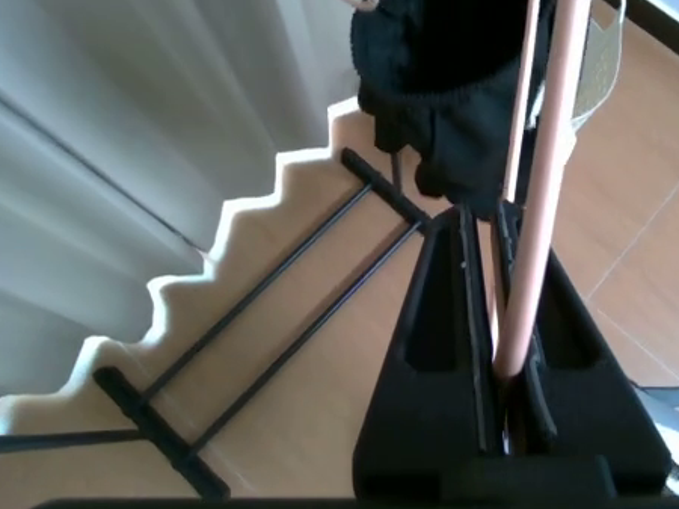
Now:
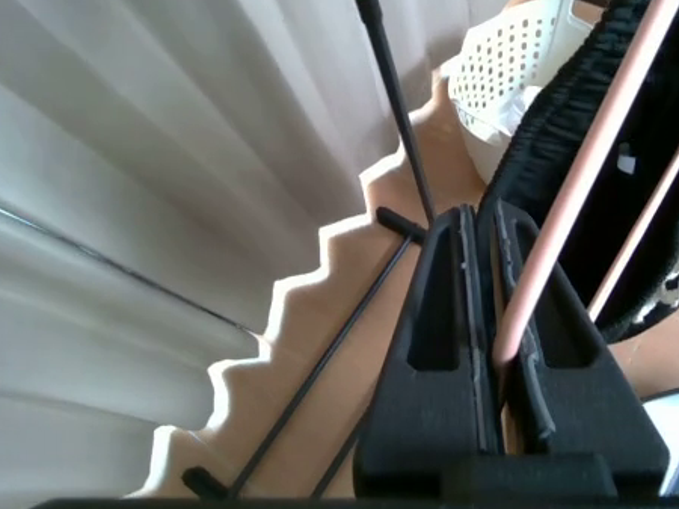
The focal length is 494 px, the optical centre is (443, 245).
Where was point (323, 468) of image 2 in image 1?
[243, 388]
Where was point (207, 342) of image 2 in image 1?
[144, 246]
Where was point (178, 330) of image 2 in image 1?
[116, 228]
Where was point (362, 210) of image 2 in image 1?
[324, 144]
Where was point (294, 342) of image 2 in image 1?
[238, 264]
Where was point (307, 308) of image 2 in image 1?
[254, 233]
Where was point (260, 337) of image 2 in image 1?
[204, 255]
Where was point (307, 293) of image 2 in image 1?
[256, 218]
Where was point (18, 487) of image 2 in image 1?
out of view
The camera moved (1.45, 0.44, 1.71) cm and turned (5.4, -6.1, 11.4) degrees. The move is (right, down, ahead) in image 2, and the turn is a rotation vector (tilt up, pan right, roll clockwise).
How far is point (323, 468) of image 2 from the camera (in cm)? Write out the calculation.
Match in image 1: (243, 388)
Lens distortion: small
With the camera's turn undone = (243, 388) rotated by (-5.4, 6.1, -11.4) degrees = (332, 466)
Parallax in x = 332 - 323 = 9 px, too small to triangulate
Depth: about 106.3 cm
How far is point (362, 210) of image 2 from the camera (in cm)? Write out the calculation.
Match in image 1: (324, 144)
Lens distortion: small
With the camera's turn undone = (324, 144) rotated by (-5.4, 6.1, -11.4) degrees = (367, 212)
Parallax in x = 367 - 362 = 5 px, too small to triangulate
Depth: about 129.6 cm
